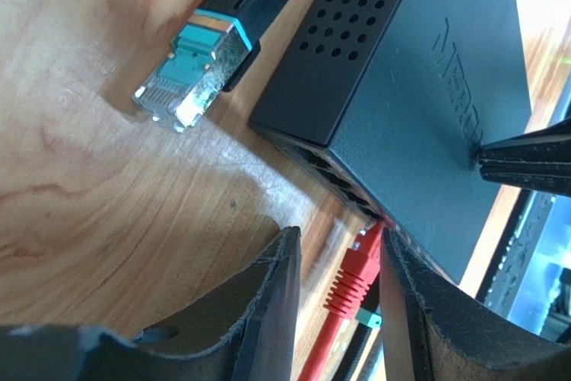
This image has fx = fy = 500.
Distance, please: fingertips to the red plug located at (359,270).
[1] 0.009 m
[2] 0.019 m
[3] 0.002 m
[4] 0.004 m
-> [2] 0.019 m
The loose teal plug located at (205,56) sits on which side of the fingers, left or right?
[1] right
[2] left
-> [2] left
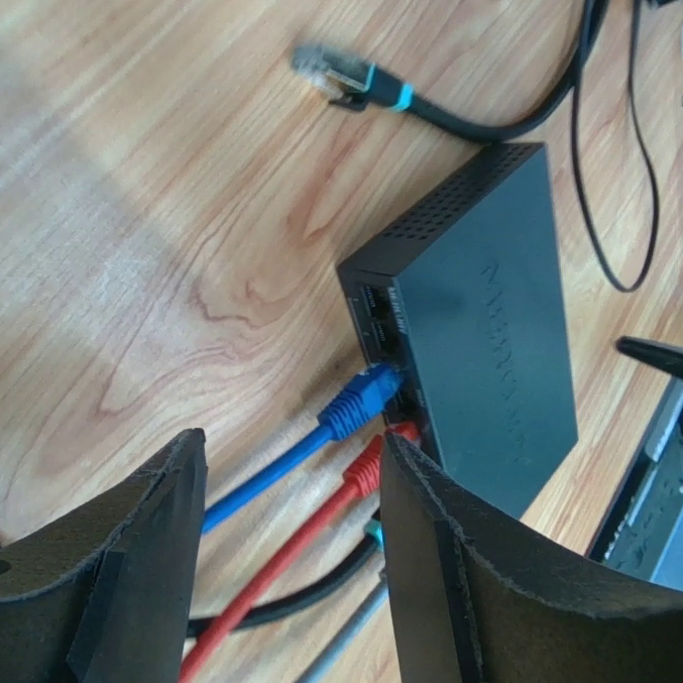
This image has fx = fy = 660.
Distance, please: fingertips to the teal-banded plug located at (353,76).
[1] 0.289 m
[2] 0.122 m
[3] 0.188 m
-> [2] 0.122 m
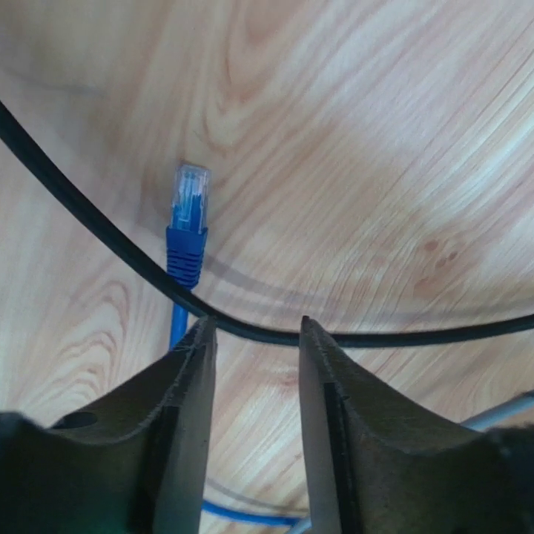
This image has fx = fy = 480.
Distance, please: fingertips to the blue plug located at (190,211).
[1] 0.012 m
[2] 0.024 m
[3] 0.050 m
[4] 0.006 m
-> [3] 0.050 m
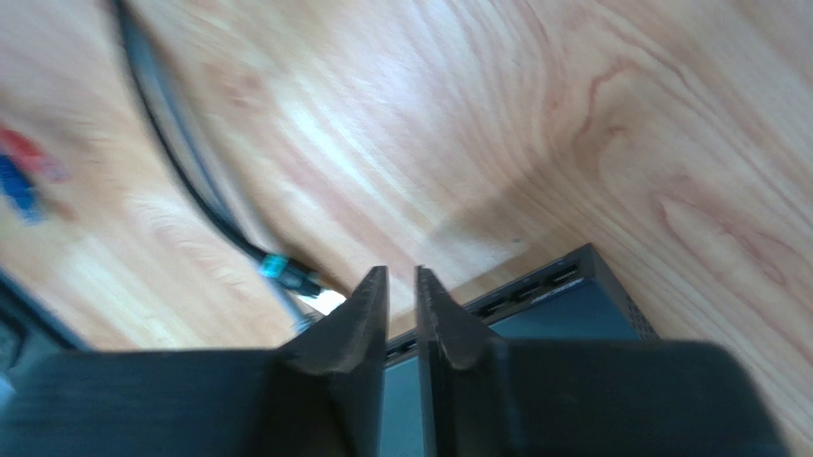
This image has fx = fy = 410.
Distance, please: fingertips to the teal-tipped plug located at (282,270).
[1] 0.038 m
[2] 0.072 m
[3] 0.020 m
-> [2] 0.072 m
